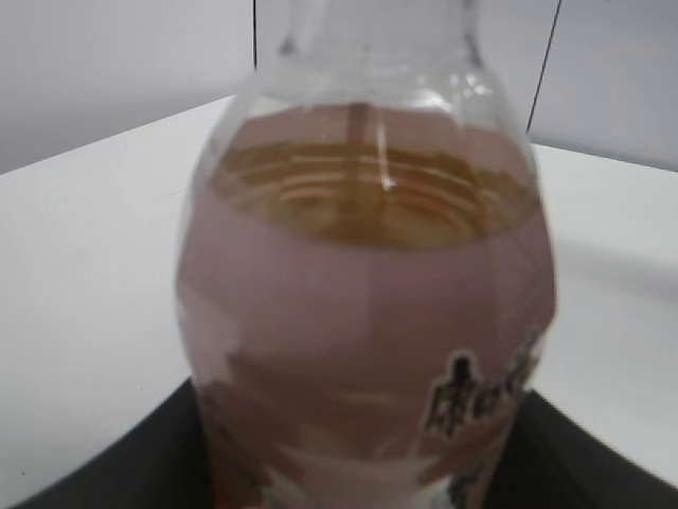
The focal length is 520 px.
true distance the spot at [102, 213] to the spot at [319, 173] = 17 centimetres
the spot at [102, 213] range from camera = 41 centimetres
the spot at [489, 93] depth (from camera) = 60 centimetres
the spot at [549, 101] camera depth = 58 centimetres
the spot at [557, 16] to the spot at [77, 27] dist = 49 centimetres
the spot at [77, 27] range from camera = 54 centimetres
the spot at [319, 173] vs the spot at [176, 133] nearer camera = the spot at [319, 173]
